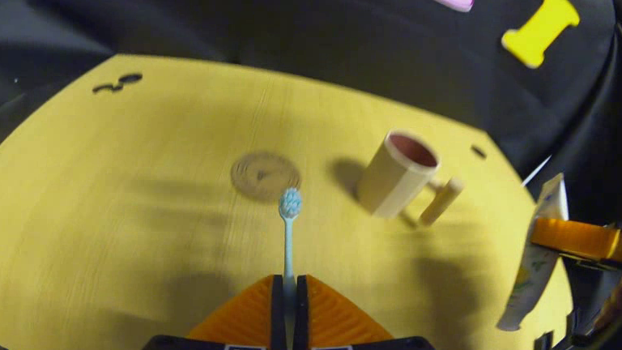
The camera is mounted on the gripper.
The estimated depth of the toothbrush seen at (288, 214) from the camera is 6.6 inches.
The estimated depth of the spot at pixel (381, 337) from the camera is 3.1 inches.
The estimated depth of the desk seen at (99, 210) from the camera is 8.6 inches.
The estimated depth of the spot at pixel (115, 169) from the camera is 10.4 inches.
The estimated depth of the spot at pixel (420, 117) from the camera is 24.1 inches.
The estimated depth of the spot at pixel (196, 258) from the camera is 9.0 inches.
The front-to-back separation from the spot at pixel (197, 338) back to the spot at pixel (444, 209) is 8.3 inches.
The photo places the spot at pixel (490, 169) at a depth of 21.0 inches.
